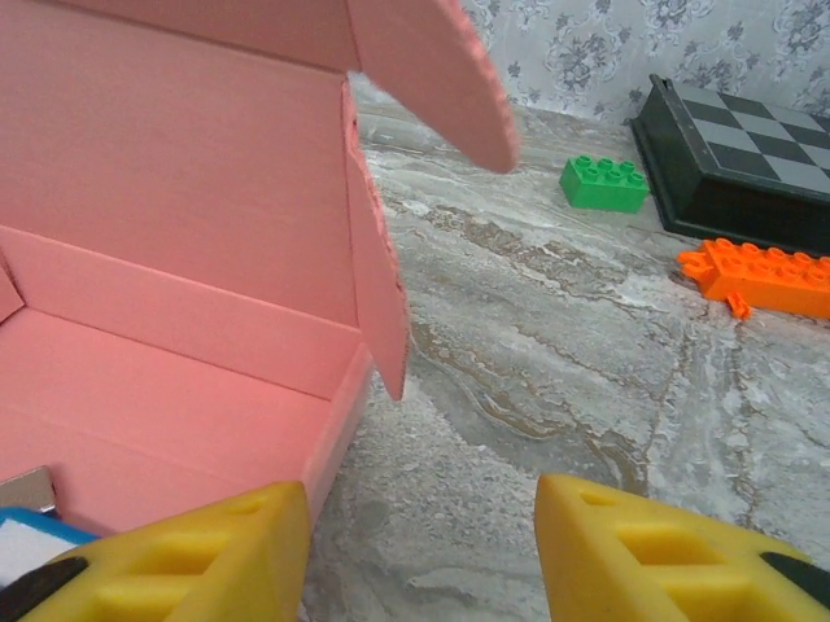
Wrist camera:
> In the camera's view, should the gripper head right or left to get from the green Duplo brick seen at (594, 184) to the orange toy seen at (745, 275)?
right
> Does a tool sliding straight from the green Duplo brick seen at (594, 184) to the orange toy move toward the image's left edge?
no
